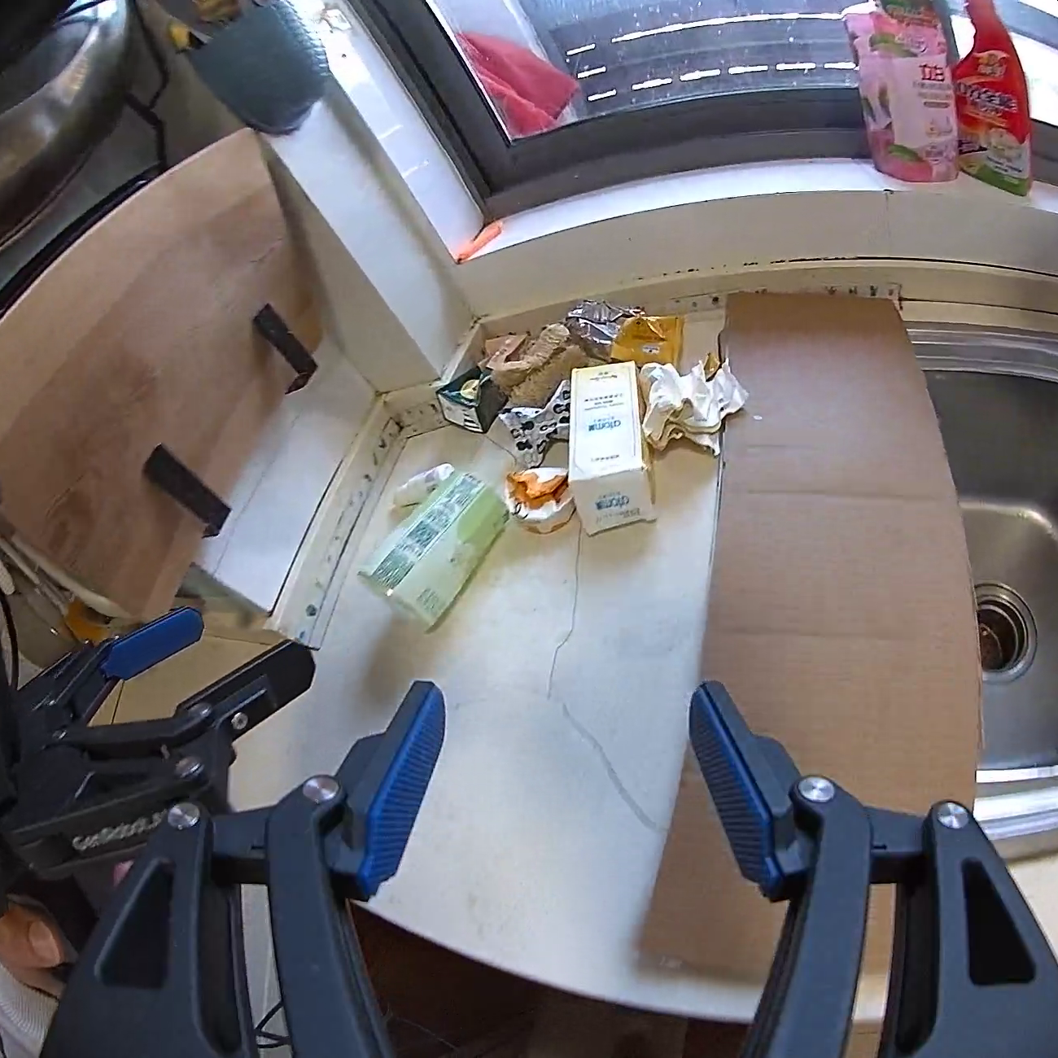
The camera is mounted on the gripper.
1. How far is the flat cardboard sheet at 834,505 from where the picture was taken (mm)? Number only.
276
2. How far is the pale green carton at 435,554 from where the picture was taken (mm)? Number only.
322
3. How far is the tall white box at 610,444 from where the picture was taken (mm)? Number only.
326
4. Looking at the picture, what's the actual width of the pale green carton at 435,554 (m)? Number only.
0.059
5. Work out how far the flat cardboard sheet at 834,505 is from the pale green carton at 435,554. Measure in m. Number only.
0.258
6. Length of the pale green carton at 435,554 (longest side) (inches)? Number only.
4.1
